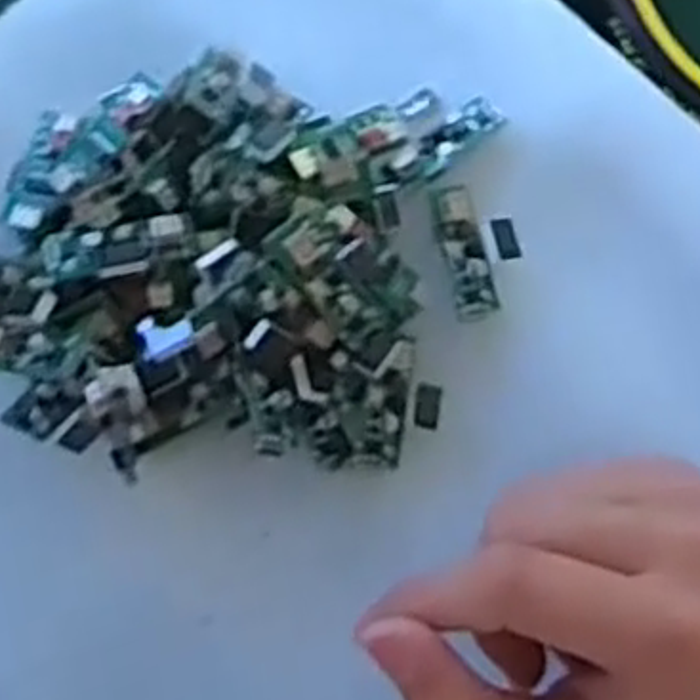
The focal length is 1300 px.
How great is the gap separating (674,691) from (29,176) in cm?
22.1

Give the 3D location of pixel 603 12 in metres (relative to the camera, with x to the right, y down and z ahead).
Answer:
(0.080, -0.107, 0.399)

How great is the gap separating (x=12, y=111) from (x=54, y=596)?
142 millimetres

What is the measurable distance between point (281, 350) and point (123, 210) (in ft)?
0.188

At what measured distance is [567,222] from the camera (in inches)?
14.70

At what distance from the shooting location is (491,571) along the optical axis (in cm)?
29.8

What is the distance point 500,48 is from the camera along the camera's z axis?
0.386 meters

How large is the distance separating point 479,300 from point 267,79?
0.088 metres

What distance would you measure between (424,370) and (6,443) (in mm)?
116

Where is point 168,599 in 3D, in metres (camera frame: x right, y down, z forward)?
(-0.048, 0.066, 0.357)

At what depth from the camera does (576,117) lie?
1.245 feet

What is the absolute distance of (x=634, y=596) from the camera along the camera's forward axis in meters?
0.294

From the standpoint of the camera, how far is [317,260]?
35.1 centimetres

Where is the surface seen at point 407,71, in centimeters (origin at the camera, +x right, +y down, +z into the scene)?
(1.7, -8.3, 38.3)

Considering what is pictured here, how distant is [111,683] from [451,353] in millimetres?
125

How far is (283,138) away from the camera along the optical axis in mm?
363

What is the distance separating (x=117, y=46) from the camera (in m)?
0.389

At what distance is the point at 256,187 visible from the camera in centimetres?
36.1
